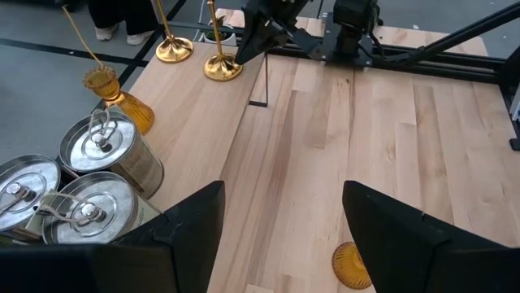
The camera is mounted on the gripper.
Q1. Which way is the brass candle stick holder located at 223,69 from the hand, and how far along each of the hand's axes?
A1. 3.0 inches to the left, 1.2 inches up and 14.4 inches forward.

Q2. Report the distance the silvery cylinder located at 114,150 lies ahead of the fingertips along the gripper's heading.
A2. About 5.9 inches along the axis.

